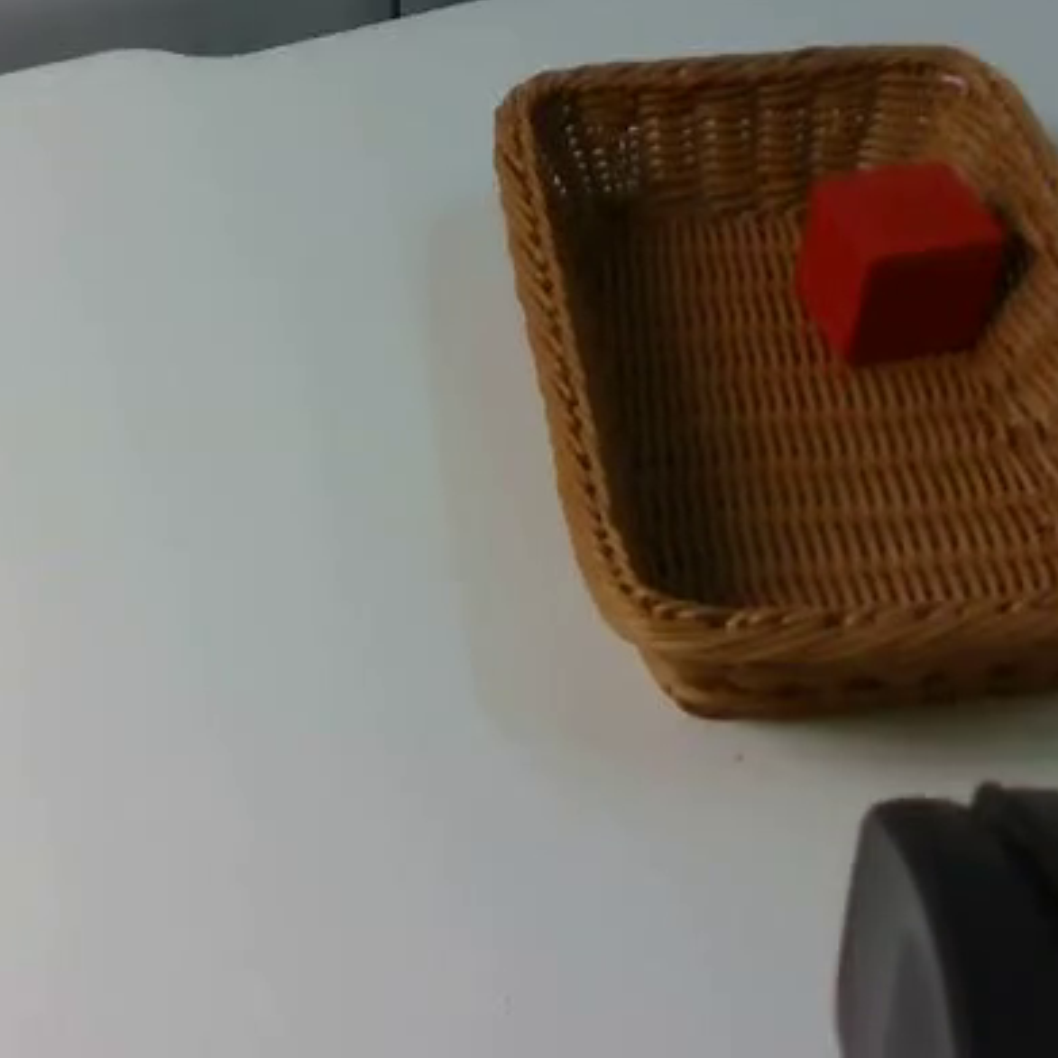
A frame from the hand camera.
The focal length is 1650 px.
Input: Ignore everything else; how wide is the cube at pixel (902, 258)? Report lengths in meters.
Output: 0.076 m or so.
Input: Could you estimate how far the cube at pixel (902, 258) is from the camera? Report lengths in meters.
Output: 0.586 m or so.
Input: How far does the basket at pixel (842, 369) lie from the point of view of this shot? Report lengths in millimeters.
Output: The basket at pixel (842, 369) sits about 615 mm away.
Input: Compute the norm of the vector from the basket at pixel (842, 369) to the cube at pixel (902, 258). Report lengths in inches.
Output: ~1.9 in
